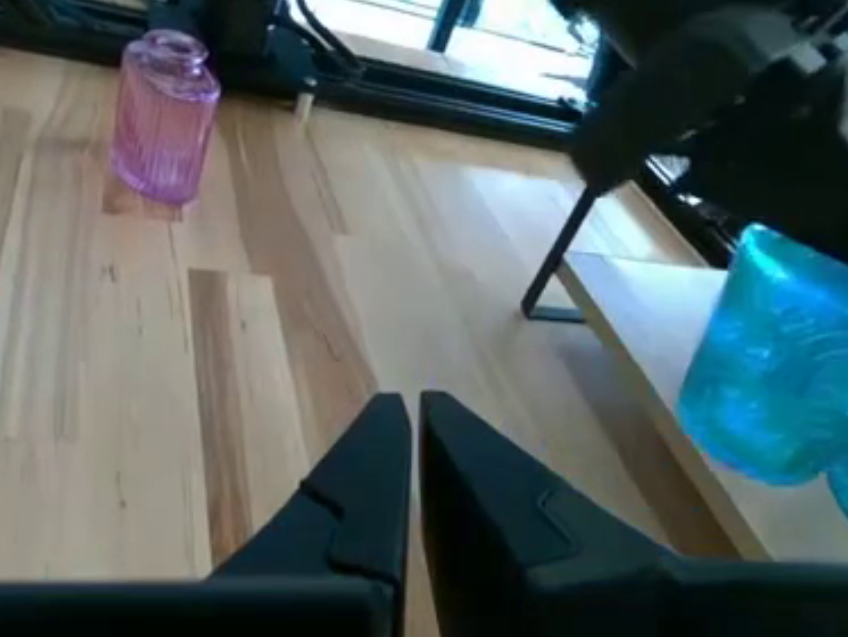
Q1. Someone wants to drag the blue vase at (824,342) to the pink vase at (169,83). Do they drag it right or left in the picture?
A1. Left.

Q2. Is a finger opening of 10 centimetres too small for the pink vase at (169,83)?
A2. No.

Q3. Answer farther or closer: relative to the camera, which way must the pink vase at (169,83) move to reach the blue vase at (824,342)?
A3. Closer.

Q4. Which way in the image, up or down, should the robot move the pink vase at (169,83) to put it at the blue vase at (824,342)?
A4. Down.

